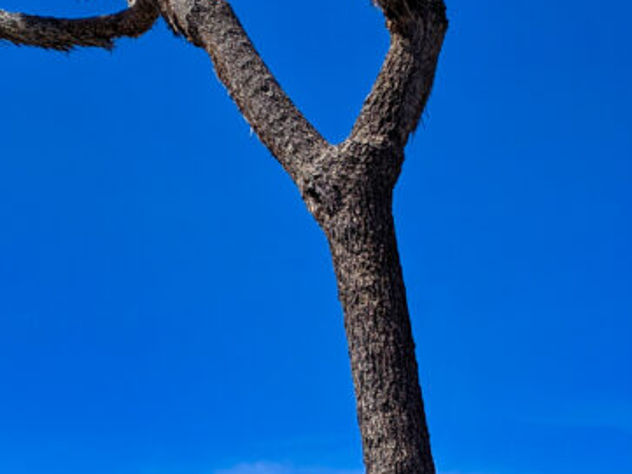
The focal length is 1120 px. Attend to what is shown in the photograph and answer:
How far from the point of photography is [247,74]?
23.4 feet

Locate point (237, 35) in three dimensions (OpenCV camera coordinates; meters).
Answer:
(-0.52, -1.33, 7.42)

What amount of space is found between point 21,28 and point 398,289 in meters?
4.37

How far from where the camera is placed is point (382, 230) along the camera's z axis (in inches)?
247

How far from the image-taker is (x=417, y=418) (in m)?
5.80

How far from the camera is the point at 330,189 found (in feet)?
21.0

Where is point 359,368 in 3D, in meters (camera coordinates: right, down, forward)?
(0.23, 0.70, 5.94)

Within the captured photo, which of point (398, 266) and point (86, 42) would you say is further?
point (86, 42)

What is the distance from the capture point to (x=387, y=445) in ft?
18.7

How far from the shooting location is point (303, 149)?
6684 millimetres

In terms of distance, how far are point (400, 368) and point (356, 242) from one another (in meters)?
0.77

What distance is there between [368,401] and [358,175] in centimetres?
135

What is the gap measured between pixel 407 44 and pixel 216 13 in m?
1.32

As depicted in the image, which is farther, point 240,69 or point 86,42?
point 86,42

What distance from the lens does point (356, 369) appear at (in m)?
5.96

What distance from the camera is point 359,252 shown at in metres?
6.19

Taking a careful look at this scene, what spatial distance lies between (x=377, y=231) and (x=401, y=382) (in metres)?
0.89

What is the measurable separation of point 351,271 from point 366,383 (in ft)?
2.14

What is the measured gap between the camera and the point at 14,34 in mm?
8922

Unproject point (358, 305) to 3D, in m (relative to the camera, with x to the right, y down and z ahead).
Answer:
(0.23, 0.37, 6.08)
